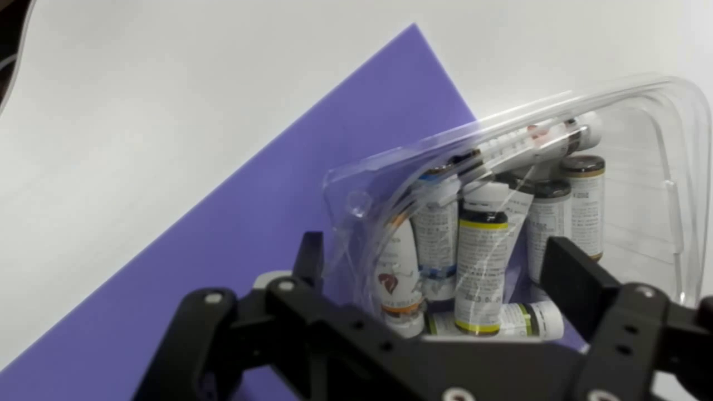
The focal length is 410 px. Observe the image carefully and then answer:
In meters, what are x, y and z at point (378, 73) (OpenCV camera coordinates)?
(0.010, -0.064, 0.204)

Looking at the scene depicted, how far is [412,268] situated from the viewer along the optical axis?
221 millimetres

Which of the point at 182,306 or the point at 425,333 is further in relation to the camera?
the point at 425,333

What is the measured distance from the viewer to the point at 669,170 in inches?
10.68

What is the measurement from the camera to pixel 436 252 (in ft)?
0.733

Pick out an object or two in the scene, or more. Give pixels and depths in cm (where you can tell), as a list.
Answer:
- yellow-banded vial (482, 278): 22.0 cm
- clear bowl (640, 233)
- purple mat (240, 223): 20.7 cm

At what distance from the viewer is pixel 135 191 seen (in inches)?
7.49

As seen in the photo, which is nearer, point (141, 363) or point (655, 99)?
point (141, 363)

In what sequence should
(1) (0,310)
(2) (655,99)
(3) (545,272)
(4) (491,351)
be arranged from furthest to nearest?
(2) (655,99), (1) (0,310), (3) (545,272), (4) (491,351)

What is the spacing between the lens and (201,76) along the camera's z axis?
0.184m

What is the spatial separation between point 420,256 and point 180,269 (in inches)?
4.94

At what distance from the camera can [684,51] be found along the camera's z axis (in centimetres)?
24.7

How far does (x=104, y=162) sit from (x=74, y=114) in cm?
2.3

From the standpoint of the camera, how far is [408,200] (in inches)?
8.50

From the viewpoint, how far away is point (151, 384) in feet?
0.260

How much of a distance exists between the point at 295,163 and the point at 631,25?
20.5cm

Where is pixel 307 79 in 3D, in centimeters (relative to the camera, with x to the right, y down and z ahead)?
(-2.5, -5.9, 19.6)

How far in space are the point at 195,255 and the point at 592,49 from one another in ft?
0.798
